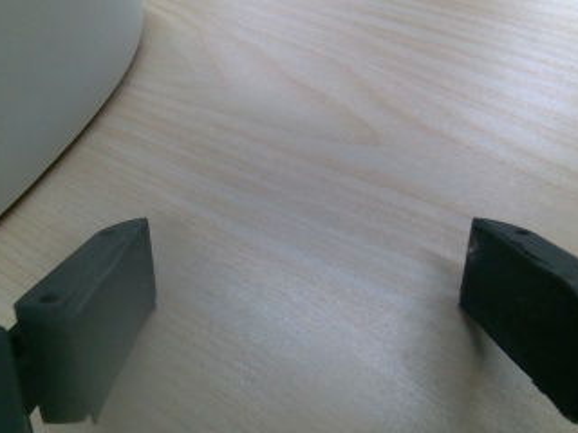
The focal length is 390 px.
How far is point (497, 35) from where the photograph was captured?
168mm

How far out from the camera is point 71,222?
132mm

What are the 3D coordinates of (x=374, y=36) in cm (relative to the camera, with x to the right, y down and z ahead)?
(3.7, -7.7, 16.8)

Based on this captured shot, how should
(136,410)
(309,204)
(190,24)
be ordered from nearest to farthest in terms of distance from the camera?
1. (136,410)
2. (309,204)
3. (190,24)

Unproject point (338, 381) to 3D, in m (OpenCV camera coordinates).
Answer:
(0.014, 0.046, 0.109)

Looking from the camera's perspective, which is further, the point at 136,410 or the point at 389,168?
the point at 389,168

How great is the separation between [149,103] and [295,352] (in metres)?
0.110

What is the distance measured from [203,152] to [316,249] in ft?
0.182

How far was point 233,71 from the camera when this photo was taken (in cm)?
16.0

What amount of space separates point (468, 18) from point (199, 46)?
4.62 inches

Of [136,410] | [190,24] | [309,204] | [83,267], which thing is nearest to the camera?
[83,267]

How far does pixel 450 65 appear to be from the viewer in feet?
0.527

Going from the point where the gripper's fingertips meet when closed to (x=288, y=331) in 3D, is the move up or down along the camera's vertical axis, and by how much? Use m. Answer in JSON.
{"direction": "down", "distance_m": 0.027}

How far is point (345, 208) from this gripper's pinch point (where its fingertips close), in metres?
0.026

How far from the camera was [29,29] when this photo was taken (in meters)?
0.116

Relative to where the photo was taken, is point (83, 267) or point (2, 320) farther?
point (2, 320)

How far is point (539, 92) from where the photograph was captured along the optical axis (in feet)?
0.504

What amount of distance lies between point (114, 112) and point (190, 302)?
85mm

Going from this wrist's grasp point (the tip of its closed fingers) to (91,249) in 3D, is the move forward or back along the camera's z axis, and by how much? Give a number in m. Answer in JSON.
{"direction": "back", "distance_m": 0.034}

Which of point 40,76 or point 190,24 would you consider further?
point 190,24

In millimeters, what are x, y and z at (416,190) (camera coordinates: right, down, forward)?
(43, -9, 135)

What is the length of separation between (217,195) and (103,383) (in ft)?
0.244

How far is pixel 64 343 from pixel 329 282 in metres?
0.077

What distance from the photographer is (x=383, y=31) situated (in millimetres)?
170

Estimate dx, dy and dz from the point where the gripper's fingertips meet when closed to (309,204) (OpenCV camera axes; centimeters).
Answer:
(0.2, -1.0, 2.0)

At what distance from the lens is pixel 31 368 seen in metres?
0.062

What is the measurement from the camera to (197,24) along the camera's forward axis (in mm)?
172
